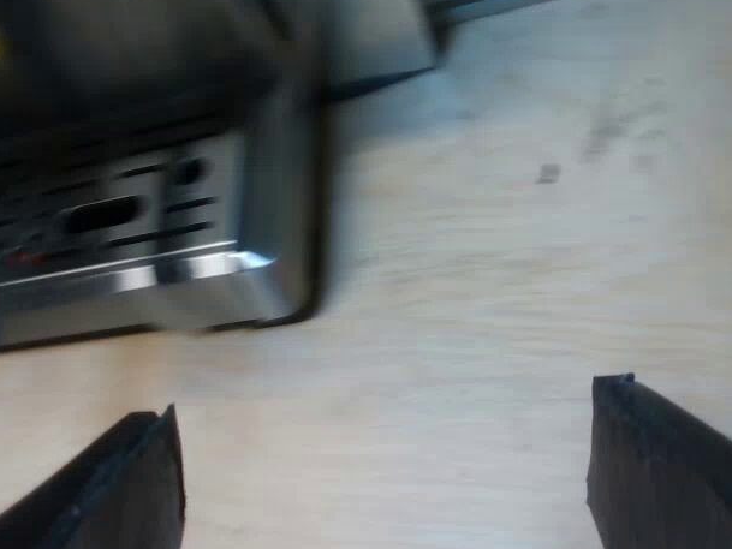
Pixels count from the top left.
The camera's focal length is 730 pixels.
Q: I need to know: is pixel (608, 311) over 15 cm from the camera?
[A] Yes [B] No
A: A
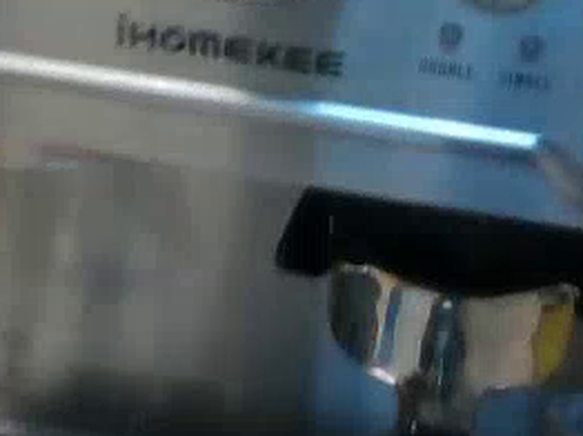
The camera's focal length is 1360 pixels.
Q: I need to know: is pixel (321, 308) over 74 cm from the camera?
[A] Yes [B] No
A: B
